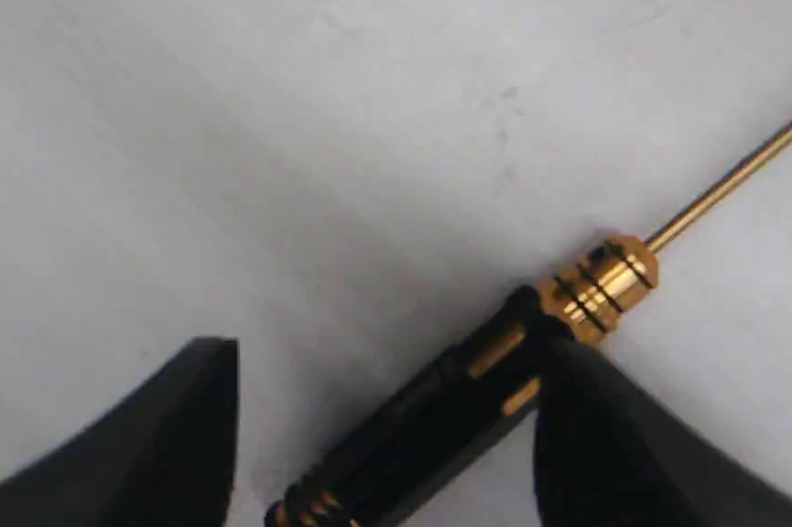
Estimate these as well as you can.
With x increasing to the right across the image, is the x-coordinate of the screwdriver at pixel [467, 399] less than that of the brass shaft at pixel [678, 225]? yes
Sliding the screwdriver at pixel [467, 399] toward the brass shaft at pixel [678, 225]? Push it left or right, as the camera sees it? right
After mirroring the image top-to-bottom, which would appear higher, the screwdriver at pixel [467, 399] or the brass shaft at pixel [678, 225]? the screwdriver
